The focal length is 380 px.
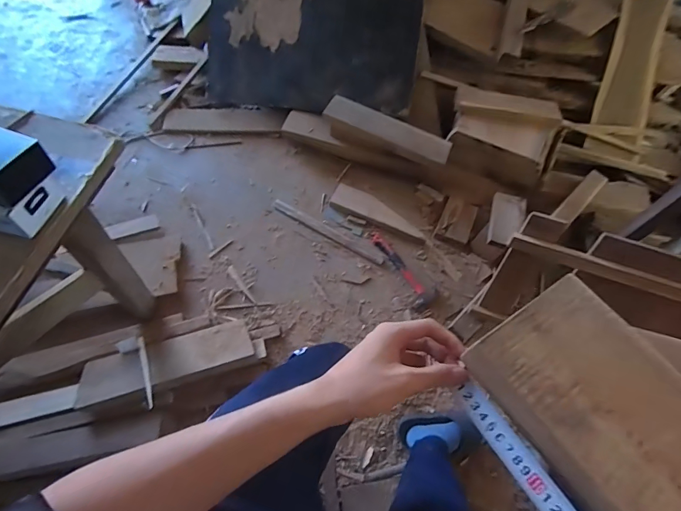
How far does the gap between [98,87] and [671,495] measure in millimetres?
2331

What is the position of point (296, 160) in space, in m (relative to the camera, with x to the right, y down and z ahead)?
(-0.200, -0.437, 1.742)

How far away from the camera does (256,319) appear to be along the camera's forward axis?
127.3 cm

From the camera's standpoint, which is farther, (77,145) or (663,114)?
(663,114)

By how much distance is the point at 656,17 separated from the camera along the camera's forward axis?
1.858 m

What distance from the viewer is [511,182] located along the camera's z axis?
61.42 inches

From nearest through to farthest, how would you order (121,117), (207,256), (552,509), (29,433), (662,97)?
1. (552,509)
2. (29,433)
3. (207,256)
4. (121,117)
5. (662,97)

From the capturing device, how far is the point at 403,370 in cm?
33.0

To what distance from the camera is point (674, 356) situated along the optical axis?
37.9cm

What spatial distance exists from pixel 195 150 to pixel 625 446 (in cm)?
178.6

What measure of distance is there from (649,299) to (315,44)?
1.628m

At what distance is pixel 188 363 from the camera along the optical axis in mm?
1100

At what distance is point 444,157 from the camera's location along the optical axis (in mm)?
1586

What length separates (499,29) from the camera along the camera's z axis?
1.775 meters

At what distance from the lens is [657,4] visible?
1849 millimetres

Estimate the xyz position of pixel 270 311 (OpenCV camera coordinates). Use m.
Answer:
(-0.238, 0.190, 1.303)

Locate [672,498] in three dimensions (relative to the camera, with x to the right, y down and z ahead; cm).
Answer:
(23.7, 17.4, 27.2)

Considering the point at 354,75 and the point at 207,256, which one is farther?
the point at 354,75

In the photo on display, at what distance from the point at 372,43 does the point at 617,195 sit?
1316mm

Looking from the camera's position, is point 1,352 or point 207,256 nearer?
point 1,352

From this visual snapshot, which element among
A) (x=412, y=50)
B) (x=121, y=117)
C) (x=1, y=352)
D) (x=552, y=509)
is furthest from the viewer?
(x=121, y=117)

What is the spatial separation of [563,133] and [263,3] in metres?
1.450

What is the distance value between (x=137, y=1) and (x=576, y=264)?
2675 millimetres
